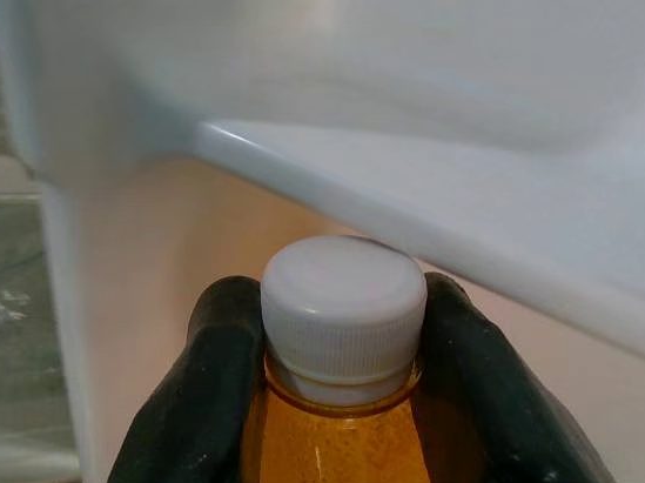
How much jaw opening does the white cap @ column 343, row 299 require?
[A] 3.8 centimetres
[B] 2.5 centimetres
[B] 2.5 centimetres
